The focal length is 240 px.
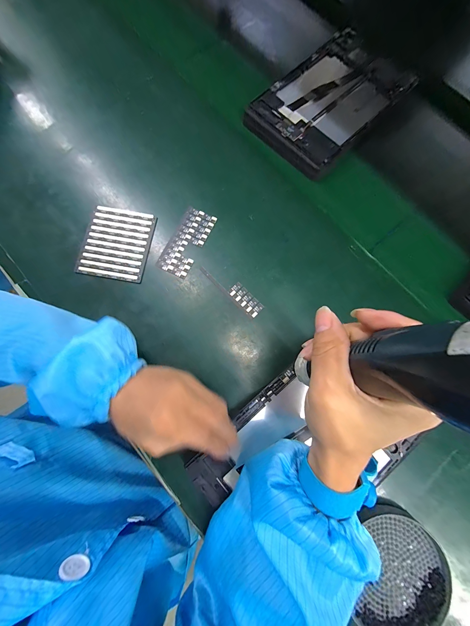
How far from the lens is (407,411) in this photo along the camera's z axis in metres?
0.132

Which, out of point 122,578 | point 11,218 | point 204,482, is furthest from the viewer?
point 11,218

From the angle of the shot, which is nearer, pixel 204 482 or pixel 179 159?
pixel 204 482

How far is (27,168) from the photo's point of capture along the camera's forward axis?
0.348m

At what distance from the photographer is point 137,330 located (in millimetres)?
309

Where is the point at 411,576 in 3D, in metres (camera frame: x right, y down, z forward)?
(0.187, 0.281, 0.256)

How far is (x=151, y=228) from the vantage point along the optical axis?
33.5 centimetres

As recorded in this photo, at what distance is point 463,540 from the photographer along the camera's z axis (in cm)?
27.4

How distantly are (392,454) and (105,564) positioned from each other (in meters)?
0.290

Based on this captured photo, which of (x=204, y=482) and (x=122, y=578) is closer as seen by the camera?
(x=122, y=578)

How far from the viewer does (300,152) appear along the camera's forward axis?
350mm

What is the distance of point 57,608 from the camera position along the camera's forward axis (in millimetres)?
159

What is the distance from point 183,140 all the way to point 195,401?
0.350m

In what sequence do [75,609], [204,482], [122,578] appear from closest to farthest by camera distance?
[75,609], [122,578], [204,482]

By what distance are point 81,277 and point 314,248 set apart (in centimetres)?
32.1

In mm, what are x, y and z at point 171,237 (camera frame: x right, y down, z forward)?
(-88, -105, 333)

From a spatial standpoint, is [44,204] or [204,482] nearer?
[204,482]

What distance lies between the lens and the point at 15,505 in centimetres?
18.9

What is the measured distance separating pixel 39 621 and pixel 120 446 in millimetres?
169

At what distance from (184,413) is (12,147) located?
0.463 meters

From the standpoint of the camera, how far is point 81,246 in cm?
32.7

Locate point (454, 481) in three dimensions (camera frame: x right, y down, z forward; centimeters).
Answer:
(25.6, 19.7, 28.1)

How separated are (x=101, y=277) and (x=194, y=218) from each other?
0.492 ft
